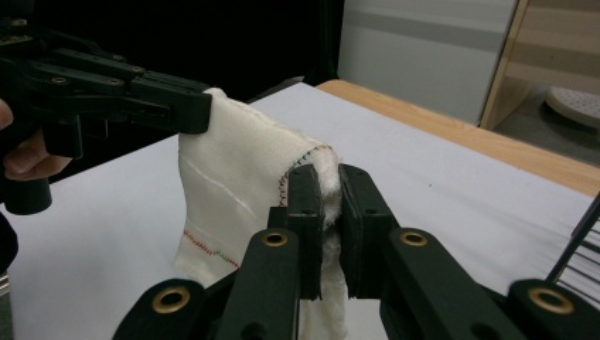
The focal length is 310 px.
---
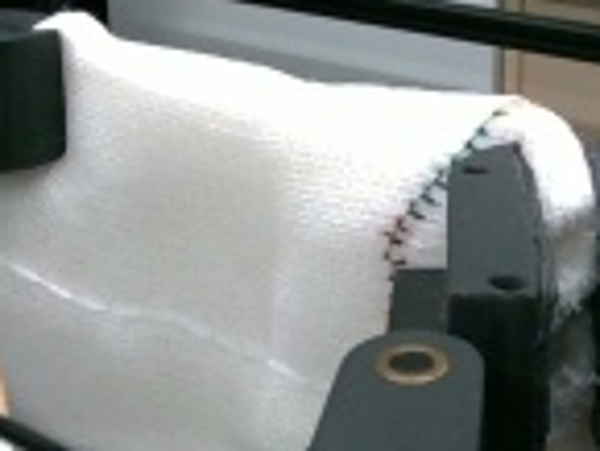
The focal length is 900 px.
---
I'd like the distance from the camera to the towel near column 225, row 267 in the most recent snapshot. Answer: 5.9 in
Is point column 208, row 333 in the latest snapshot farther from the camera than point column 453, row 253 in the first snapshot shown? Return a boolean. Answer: false
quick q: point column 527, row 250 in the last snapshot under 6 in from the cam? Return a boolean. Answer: true
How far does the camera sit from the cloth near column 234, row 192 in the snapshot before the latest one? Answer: 6.4 in
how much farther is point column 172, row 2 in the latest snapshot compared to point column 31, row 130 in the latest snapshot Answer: 66.4 in
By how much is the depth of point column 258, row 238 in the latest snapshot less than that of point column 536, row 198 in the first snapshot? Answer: 7.4 in
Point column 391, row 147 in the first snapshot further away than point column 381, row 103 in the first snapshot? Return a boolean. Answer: false
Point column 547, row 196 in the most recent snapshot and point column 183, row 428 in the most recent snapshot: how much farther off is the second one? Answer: 2.5 in
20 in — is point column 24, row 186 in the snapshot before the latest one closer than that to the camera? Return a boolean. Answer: true
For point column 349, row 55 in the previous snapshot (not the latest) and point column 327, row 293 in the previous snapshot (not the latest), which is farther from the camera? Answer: point column 349, row 55 in the previous snapshot (not the latest)
